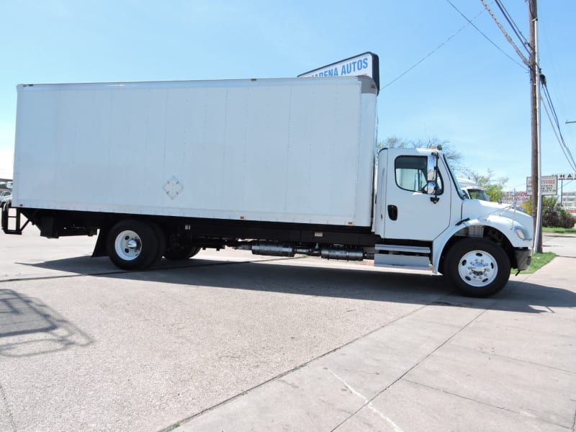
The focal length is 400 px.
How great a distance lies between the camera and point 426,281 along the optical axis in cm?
891

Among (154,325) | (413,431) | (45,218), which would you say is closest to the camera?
(413,431)

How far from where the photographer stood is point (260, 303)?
612 centimetres

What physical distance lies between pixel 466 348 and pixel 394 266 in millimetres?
3059

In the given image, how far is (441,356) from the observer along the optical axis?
13.2ft

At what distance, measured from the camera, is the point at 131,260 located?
8422 mm

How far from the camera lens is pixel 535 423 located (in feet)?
9.18

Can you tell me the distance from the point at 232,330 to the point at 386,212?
13.1 feet

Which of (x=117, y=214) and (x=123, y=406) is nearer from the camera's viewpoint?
(x=123, y=406)

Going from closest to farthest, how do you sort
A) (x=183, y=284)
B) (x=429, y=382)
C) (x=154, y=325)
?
1. (x=429, y=382)
2. (x=154, y=325)
3. (x=183, y=284)

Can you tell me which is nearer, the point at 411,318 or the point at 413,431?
the point at 413,431

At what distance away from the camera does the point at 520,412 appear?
9.69 ft

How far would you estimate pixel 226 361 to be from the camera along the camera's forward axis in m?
3.73

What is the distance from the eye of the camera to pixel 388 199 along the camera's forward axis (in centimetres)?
749

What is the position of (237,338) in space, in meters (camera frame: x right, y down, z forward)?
(-0.56, 1.35, 4.43)

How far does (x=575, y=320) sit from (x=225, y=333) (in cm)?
499

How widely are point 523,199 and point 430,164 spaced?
24813 mm

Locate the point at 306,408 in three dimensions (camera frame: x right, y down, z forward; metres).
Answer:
(0.13, 1.39, 2.88)

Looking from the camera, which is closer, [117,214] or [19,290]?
[19,290]

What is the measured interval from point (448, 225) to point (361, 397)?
4.92 m

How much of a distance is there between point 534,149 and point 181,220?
13.9 meters

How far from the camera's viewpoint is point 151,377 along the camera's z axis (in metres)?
3.32

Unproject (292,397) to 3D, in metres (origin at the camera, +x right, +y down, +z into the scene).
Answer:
(0.04, 1.38, 3.05)
